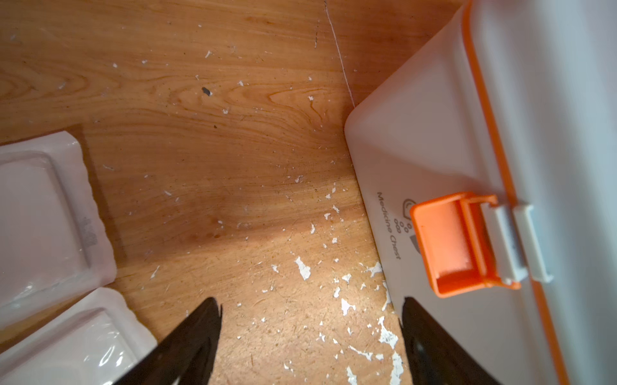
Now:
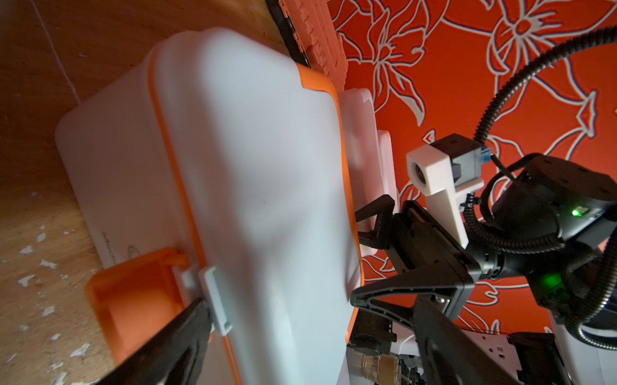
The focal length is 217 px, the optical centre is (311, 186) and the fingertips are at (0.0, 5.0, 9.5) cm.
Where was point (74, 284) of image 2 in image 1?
[345, 227]
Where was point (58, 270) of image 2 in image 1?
[339, 215]
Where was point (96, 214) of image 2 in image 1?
[370, 176]
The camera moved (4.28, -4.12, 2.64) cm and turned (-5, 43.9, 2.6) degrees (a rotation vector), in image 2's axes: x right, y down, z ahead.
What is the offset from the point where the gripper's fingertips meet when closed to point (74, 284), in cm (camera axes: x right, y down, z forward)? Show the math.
Same point in image 1: (345, 227)
Lens distortion: small
Corrected for the turn = (345, 227) rotated by (5, -43.9, -2.6) degrees = (162, 215)
Parallax in x = 162 - 74 = 88 px
Pixels from centre = 162 - 311 = -149 px
Depth = (focal length × move right - pixels from centre × move ahead) / parallax = (217 × 4.28 - (-149) × 2.64) / 88 = (928.76 - (-393.36)) / 88 = 1322.12 / 88 = 15.0 cm
Right of the camera ≈ -16.5 cm
Down from the camera ≈ 6.4 cm
Offset = (right, down, depth) - fingertips = (-16.5, 6.4, 15.0) - (0.0, 5.0, 9.5) = (-16.5, 1.4, 5.5) cm
If I closed now, would that point be between the fingertips? no
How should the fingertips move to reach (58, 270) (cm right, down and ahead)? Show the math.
Same point in image 1: (339, 215)
Lens distortion: small
Corrected for the turn = (339, 215) rotated by (5, -43.9, -2.6) degrees = (152, 202)
Parallax in x = 152 - 58 = 94 px
Pixels from centre = 152 - 311 = -159 px
Depth = (focal length × move right - pixels from centre × move ahead) / parallax = (217 × 4.28 - (-159) × 2.64) / 94 = (928.76 - (-419.76)) / 94 = 1348.52 / 94 = 14.3 cm
Right of the camera ≈ -16.8 cm
Down from the camera ≈ 5.3 cm
Offset = (right, down, depth) - fingertips = (-16.8, 5.3, 14.3) - (0.0, 5.0, 9.5) = (-16.8, 0.3, 4.8) cm
If I closed now, would that point be between the fingertips? no
